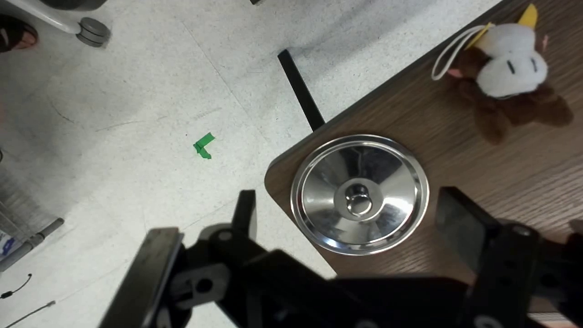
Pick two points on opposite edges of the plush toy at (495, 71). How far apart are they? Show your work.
Real size: about 6.0 cm
Edge pixels: (477, 26), (517, 125)
Apparent size = sqrt((517 - 477)^2 + (125 - 26)^2) = 107 px
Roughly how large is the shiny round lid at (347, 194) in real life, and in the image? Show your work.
Real size: about 9.9 cm
Edge pixels: (291, 194), (428, 194)
Apparent size = 428 - 291 = 137 px
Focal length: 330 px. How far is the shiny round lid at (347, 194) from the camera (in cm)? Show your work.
Distance = focal length * real size / apparent size = 330 * 9.9 / 137 = 23.8 cm
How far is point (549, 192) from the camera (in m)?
0.23
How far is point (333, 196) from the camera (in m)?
0.25
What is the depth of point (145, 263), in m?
0.09
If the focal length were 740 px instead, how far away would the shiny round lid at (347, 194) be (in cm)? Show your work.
Distance = focal length * real size / apparent size = 740 * 9.9 / 137 = 53.5 cm
